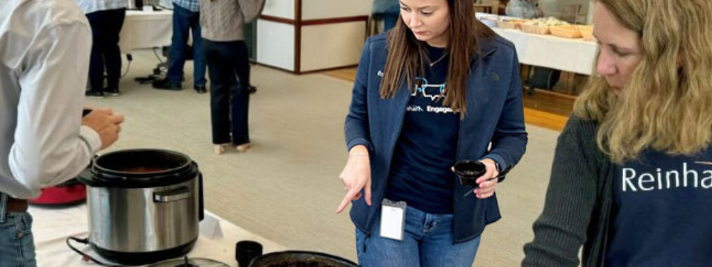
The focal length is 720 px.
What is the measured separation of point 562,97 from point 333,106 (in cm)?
210

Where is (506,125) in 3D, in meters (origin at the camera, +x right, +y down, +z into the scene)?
(0.37, -0.02, 1.73)

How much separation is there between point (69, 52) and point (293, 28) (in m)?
6.04

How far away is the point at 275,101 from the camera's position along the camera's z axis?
602cm

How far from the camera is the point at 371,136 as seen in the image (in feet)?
5.64

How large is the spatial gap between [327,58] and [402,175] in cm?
589

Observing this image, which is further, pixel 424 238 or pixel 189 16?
pixel 189 16

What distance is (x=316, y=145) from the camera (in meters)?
4.79

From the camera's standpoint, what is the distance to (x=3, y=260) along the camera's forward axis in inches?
51.5

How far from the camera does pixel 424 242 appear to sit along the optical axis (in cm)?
173

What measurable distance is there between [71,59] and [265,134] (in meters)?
3.87

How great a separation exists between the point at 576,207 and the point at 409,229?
2.02 ft

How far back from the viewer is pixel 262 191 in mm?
3891

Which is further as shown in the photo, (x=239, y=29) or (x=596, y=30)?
(x=239, y=29)

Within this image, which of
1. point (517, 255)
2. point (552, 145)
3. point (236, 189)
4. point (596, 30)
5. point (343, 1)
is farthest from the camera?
point (343, 1)

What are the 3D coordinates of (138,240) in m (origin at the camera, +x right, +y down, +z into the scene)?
(-0.48, 0.24, 1.61)

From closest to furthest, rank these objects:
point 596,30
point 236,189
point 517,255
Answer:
point 596,30 < point 517,255 < point 236,189

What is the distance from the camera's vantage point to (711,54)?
1.01 meters

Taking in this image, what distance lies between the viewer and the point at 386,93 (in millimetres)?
1645

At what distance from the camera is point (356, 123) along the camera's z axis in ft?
5.73

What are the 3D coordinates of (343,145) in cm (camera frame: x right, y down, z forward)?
(-8, 8, 482)

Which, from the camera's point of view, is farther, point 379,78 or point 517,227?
point 517,227

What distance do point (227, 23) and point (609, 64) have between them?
337 cm
